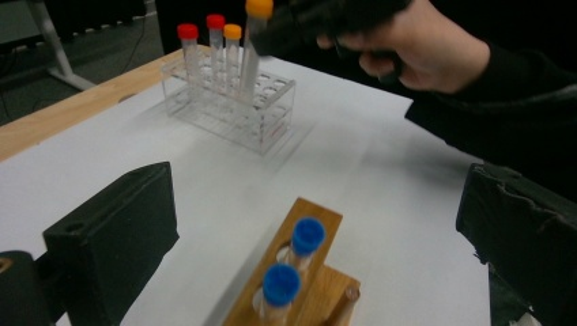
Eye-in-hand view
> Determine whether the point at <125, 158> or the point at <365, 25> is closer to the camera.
The point at <365, 25>
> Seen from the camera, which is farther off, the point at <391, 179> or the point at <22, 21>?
The point at <22, 21>
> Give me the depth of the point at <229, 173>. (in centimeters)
34.5 cm
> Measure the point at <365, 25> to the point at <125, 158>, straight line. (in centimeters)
29.5 cm
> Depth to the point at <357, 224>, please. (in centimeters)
31.0 cm
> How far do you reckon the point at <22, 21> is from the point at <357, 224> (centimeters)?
184.5 cm
